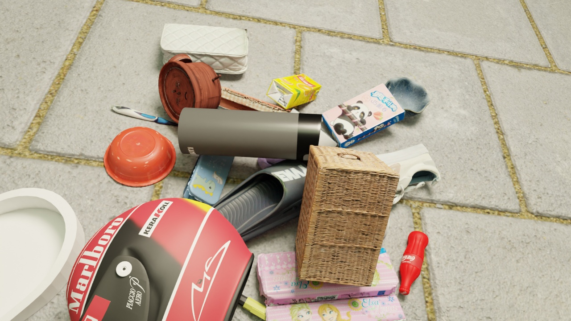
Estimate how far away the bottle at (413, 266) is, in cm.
72.5
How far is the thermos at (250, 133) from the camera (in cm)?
71.9
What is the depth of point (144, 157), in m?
0.737
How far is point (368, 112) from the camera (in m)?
0.862
